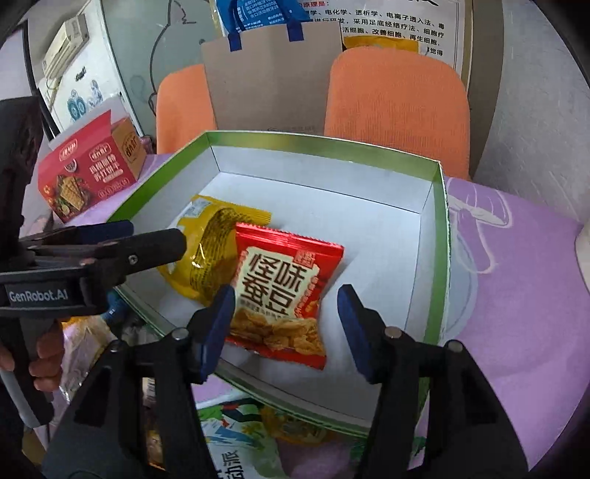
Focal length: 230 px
**Kindly provide the distance between pixel (257, 385) and pixel (341, 177). In millimeters, please. Just the number.**
202

**So how far away from us is pixel (333, 258) in this picture, in millimeters? Just the number.**
157

**Please report the distance between the lens and pixel (257, 385). In millimeters, please. Just the number.**
121

**Check whether the distance from the camera to pixel (411, 342) is below 40 mm. Yes or no?**
no

**Say the depth of pixel (417, 346). In millimeters, please. Just the number.**
63

**what's the gap in depth from pixel (365, 392) to pixel (341, 177)
In millimeters, please. Just the number.**
108

**How far does pixel (134, 103) lie from the point of view of this shot, in millimeters? Just the number.**
1059

